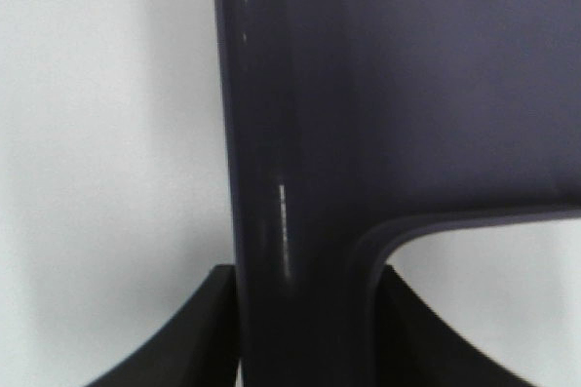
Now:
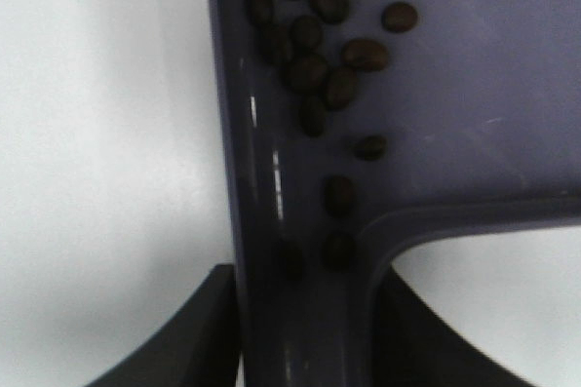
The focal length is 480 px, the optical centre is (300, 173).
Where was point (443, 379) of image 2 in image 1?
on the gripper
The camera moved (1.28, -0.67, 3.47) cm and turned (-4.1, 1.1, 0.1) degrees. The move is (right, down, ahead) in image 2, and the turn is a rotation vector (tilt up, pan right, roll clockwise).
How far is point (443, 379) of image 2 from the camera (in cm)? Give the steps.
Match in image 1: it moves with the camera, so can't triangulate
Depth ≈ 7.2 cm
